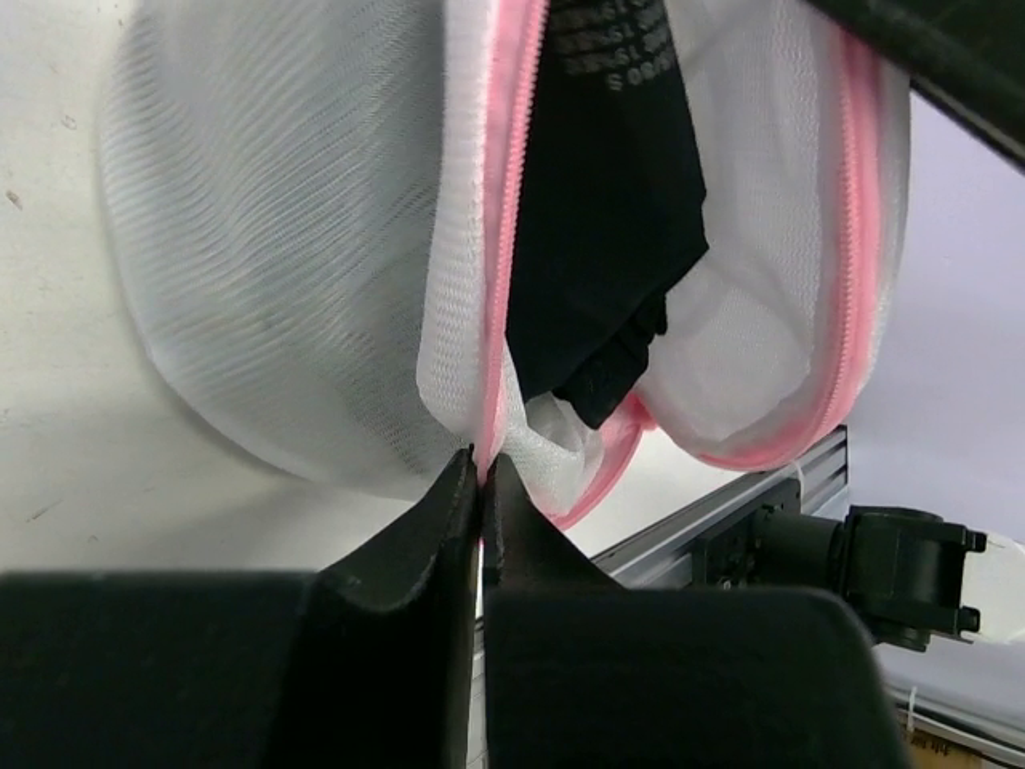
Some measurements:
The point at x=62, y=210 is 0 mm above the table.
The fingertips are 86 mm off the table.
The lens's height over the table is 190 mm.
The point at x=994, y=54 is 181 mm above the table.
